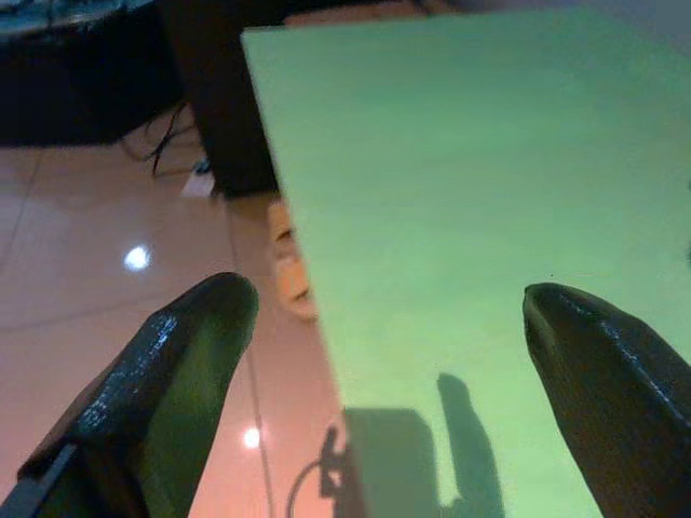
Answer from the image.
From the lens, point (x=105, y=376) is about 6.4cm away.
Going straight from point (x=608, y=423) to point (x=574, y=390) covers 1.0cm.
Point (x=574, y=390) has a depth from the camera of 7.9cm.
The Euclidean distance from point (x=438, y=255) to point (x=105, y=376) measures 22.3cm.
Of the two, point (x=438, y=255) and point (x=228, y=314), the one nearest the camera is point (x=228, y=314).
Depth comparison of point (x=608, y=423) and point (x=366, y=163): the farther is point (x=366, y=163).
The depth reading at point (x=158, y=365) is 6.5cm.
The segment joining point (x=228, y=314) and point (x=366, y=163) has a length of 25.8cm.
